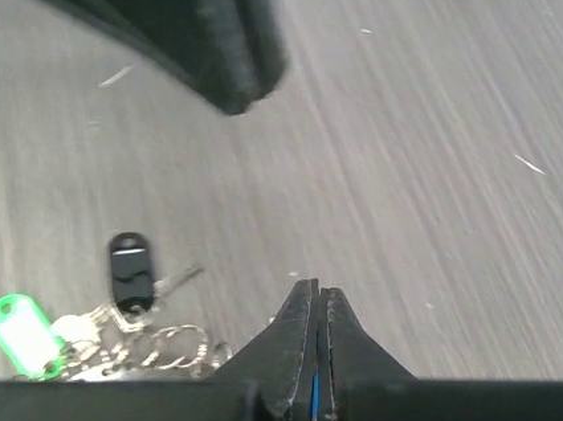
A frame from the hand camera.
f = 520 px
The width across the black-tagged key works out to one inch.
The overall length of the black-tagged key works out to two inches.
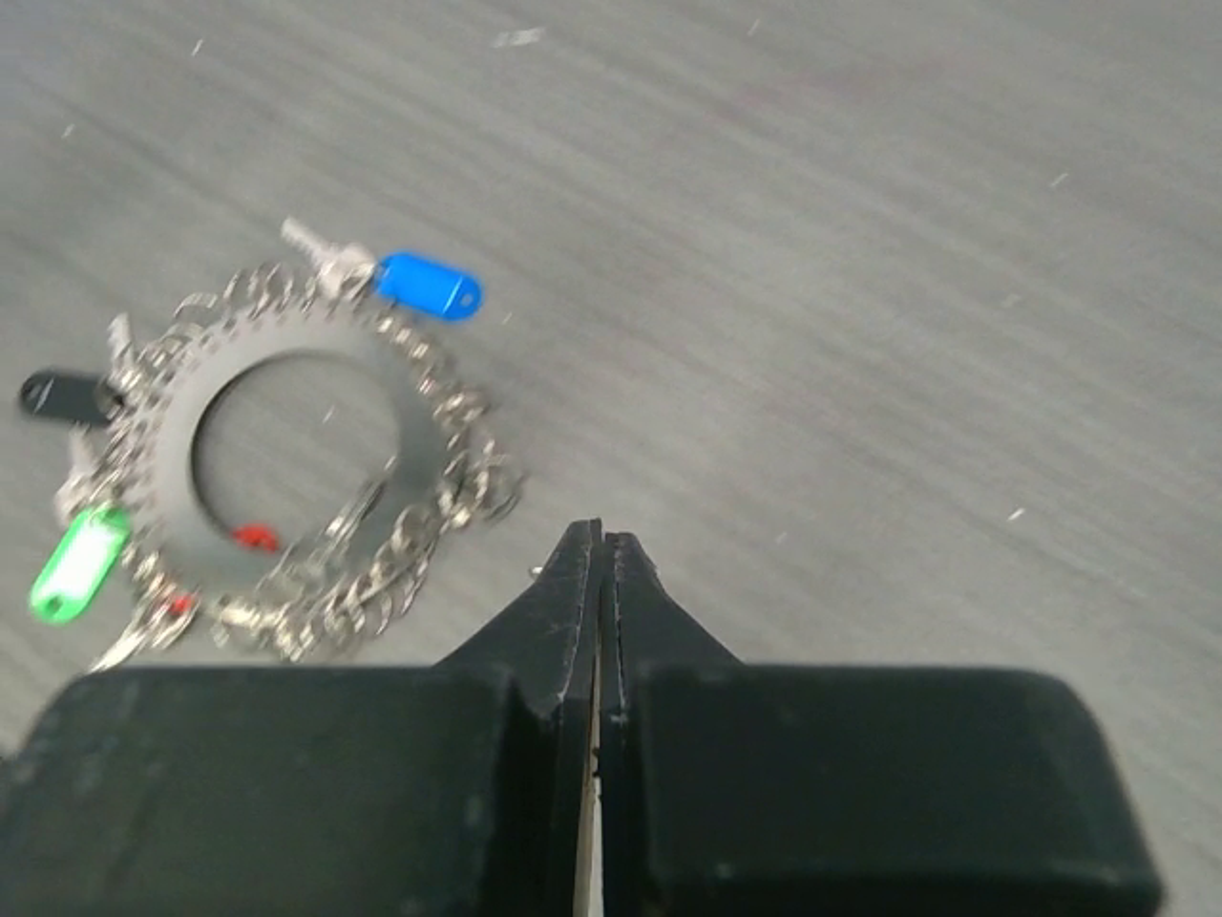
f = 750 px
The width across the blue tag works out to one inch.
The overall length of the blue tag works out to two inches.
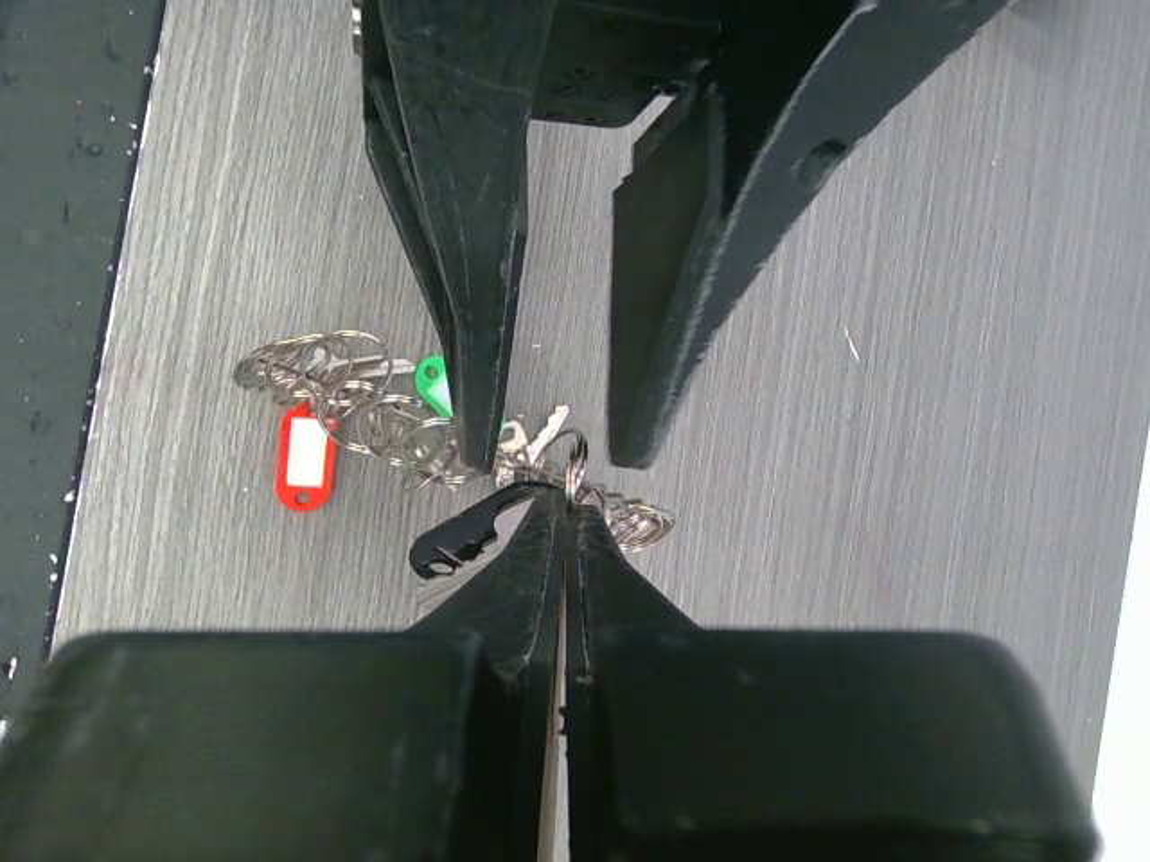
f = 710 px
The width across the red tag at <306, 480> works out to one inch.
